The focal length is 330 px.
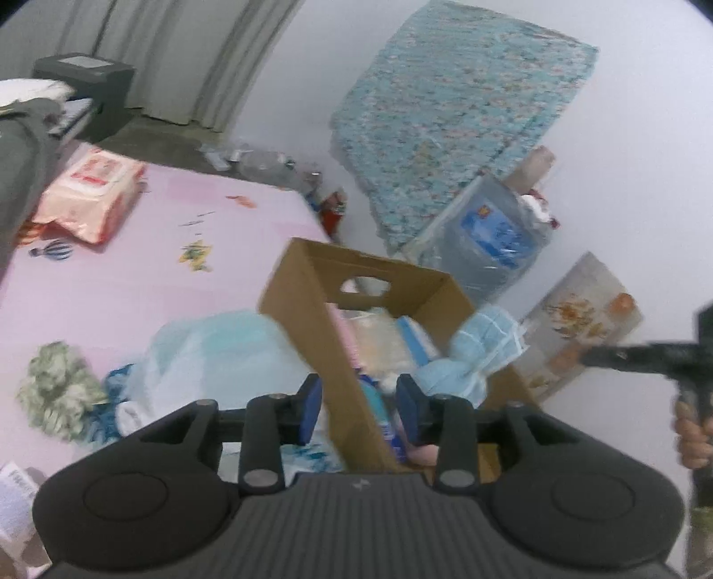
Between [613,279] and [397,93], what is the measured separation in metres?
1.402

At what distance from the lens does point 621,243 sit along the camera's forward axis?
712 millimetres

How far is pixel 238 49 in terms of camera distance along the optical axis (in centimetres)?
156.1

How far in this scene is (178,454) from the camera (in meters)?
0.063

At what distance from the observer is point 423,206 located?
4.296 ft

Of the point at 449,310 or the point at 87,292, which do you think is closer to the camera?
the point at 87,292

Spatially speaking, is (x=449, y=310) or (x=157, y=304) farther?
(x=449, y=310)

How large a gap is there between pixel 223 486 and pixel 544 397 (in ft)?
2.890

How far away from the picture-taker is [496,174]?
1.058m

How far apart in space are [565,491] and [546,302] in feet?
2.720

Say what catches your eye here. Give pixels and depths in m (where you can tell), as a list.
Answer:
- open cardboard box [311, 311]: 0.306 m
- green-and-white cloth [58, 387]
- pink mat [133, 276]: 0.329 m
- grey bed [17, 156]
- water jug [485, 235]
- floral board [579, 324]: 0.658 m

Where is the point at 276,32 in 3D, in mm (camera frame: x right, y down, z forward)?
(-516, -1692, 1510)

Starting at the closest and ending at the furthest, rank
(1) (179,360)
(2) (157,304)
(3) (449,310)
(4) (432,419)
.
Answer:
(4) (432,419), (1) (179,360), (2) (157,304), (3) (449,310)

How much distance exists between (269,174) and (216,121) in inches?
29.18

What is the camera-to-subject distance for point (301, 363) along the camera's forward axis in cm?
26.5

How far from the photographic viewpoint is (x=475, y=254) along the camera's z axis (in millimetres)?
842

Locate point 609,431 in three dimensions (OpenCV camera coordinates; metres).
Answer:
(0.686, 0.349, 0.675)

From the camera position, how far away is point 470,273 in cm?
86.7
